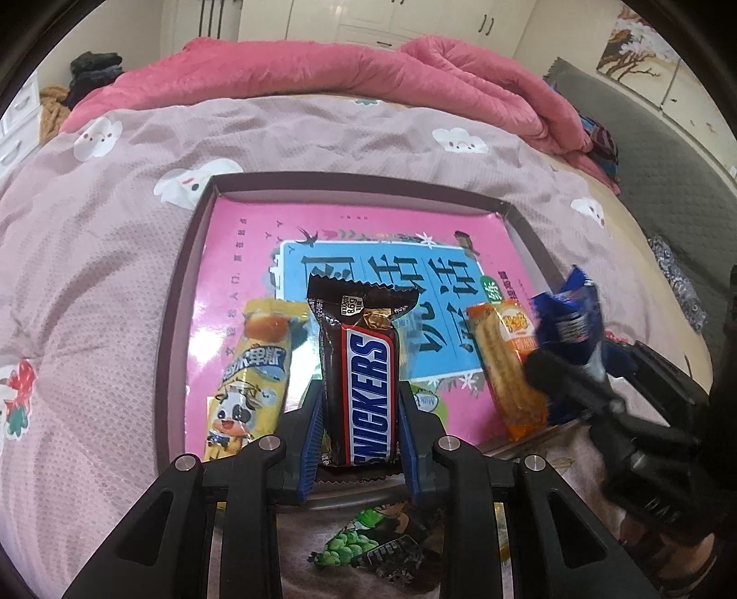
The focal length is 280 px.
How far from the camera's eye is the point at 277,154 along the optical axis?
0.258m

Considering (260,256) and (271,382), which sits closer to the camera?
(271,382)

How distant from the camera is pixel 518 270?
0.795ft

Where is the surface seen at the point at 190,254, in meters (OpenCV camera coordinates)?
(-0.110, -0.039, 0.155)

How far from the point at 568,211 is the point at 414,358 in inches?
15.05

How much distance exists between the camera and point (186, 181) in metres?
0.211

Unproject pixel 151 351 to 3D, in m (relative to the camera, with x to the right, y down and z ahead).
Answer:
(-0.125, 0.021, 0.133)

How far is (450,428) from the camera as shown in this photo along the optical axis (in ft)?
0.497

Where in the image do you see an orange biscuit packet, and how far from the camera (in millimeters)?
[509,364], 162 millimeters

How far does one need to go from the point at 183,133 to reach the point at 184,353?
0.278 metres

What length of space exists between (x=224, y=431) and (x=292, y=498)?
52mm

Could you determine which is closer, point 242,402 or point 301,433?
point 301,433

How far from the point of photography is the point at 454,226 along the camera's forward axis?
0.256m

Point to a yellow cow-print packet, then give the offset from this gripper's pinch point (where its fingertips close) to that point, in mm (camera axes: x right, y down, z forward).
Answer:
[254, 378], offset (-49, -7, -11)

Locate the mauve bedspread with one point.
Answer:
(92, 277)

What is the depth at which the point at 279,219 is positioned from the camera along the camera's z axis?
8.28 inches

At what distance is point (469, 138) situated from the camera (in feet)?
1.223

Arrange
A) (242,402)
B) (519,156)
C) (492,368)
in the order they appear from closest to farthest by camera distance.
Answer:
(242,402)
(492,368)
(519,156)

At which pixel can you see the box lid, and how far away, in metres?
(184, 295), 0.146 metres

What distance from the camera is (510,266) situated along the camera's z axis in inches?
9.55

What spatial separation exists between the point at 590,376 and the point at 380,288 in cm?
9.7
